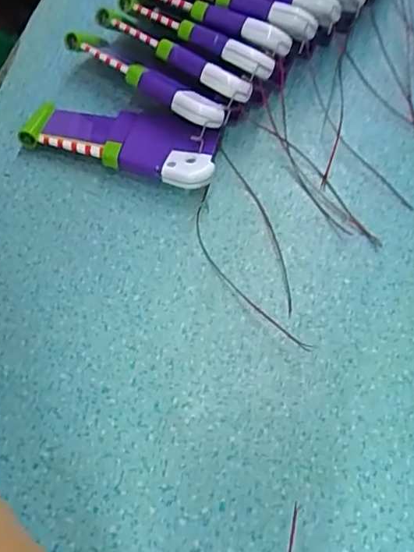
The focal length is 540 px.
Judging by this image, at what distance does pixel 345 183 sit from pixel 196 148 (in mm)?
93

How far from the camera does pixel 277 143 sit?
0.335m

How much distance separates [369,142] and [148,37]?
0.155 m

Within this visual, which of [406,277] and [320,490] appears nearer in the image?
[320,490]

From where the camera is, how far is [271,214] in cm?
32.3

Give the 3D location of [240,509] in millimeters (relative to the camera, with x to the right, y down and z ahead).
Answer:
(15, 106, 246)

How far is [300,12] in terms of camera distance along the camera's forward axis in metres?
0.346

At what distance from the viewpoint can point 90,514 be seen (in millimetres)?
244

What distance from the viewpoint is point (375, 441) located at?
10.28 inches

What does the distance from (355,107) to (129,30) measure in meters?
0.158

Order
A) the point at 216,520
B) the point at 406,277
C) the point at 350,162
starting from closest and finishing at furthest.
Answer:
the point at 216,520 < the point at 406,277 < the point at 350,162

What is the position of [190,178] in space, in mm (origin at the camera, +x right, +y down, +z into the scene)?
(-9, -56, 309)

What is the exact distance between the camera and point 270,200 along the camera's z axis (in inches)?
12.90

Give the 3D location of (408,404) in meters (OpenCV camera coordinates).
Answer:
(0.100, 0.063, 0.269)

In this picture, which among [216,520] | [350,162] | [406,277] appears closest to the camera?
[216,520]

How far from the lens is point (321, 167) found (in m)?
0.334

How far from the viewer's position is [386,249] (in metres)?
0.306

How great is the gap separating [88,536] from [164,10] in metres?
0.311

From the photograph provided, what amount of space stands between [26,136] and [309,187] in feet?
0.567

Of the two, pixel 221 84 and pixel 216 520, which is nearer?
pixel 216 520

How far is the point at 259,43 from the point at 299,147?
2.63 inches

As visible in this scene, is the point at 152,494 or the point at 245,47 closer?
the point at 152,494

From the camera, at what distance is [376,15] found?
0.405 metres
